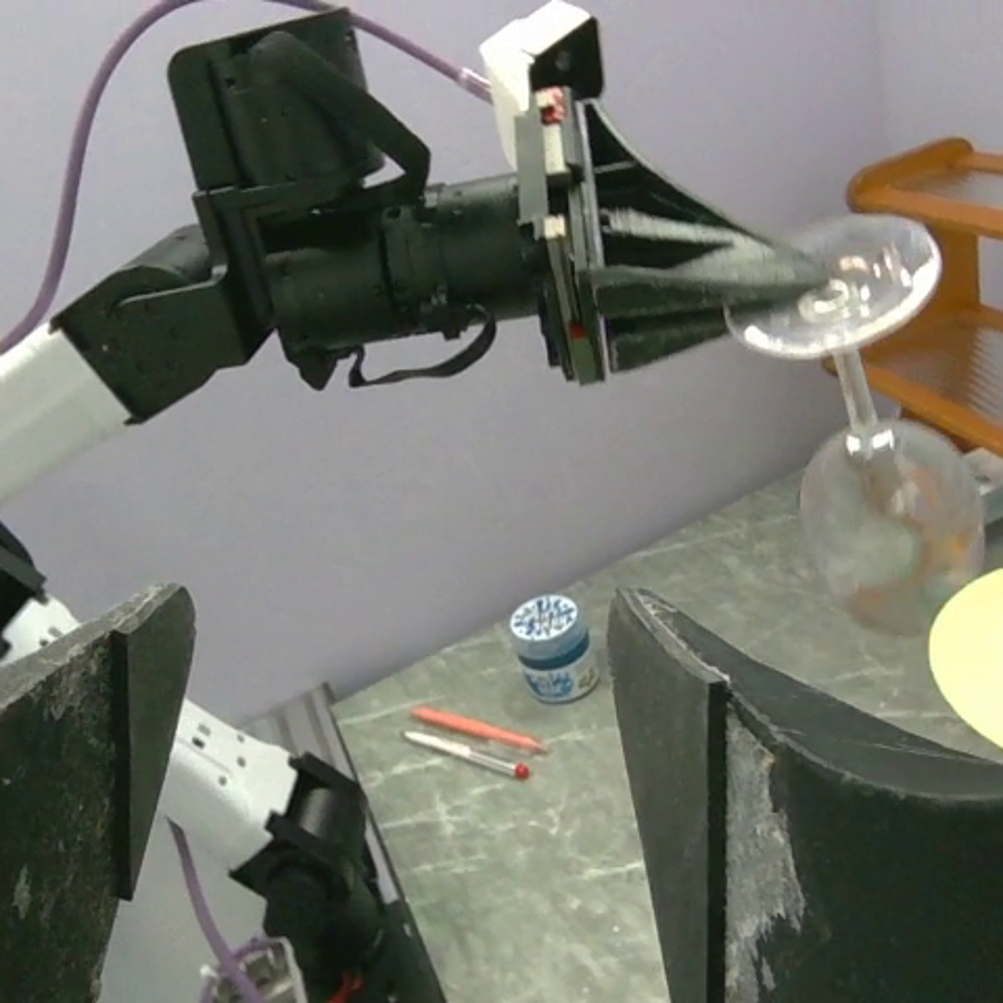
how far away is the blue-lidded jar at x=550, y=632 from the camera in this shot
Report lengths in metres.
The depth is 0.753 m.
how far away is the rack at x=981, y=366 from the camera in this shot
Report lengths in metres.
The depth is 0.730 m.
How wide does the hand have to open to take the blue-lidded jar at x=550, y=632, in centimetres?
It's about 5.9 cm across.
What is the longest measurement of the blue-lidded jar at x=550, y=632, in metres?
It's about 0.091 m long.
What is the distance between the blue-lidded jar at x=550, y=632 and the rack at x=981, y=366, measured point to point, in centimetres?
~41.0 cm
